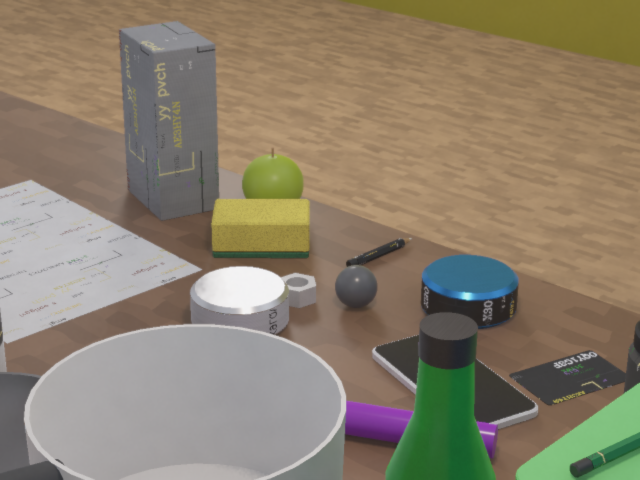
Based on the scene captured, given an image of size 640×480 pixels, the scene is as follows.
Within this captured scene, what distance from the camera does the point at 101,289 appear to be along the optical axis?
49.01 inches

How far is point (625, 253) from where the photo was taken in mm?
2800

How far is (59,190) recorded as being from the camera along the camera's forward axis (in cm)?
145.5

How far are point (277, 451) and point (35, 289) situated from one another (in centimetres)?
37.7

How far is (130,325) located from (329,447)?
40.8 centimetres

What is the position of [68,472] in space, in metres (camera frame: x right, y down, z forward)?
(-0.144, 0.133, 0.783)

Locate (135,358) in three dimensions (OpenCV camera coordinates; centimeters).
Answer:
(-12.7, 8.2, 94.1)

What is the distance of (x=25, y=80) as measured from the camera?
3787mm

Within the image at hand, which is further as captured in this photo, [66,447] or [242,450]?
[242,450]

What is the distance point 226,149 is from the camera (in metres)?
3.318

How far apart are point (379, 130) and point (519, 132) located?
13.87 inches

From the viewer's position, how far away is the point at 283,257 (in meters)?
1.306

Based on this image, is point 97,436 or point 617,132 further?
point 617,132

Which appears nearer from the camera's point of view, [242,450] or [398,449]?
[398,449]

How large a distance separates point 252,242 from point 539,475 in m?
0.571

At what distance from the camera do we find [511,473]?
3.234ft

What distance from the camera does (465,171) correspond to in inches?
125.98
